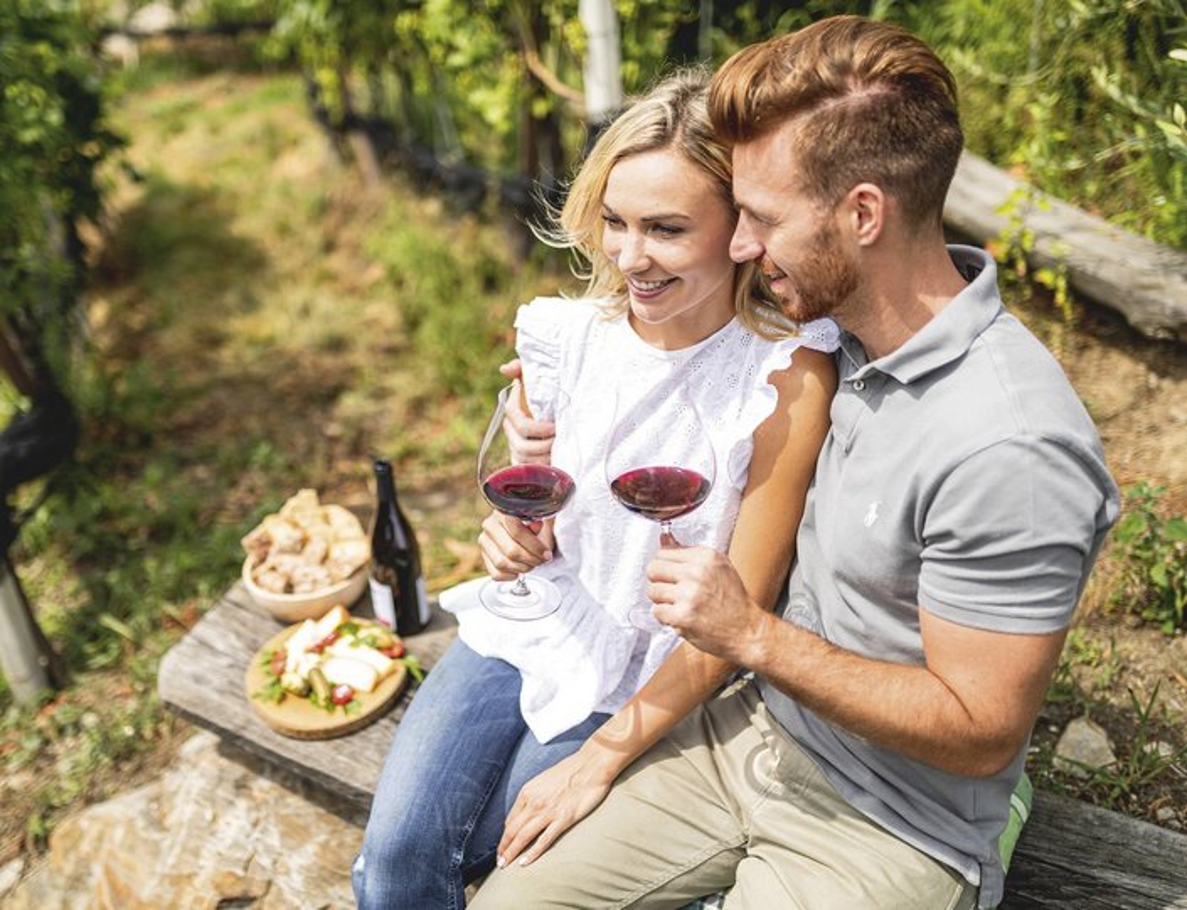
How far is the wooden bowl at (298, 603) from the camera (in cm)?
306.6
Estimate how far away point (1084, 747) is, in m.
2.762
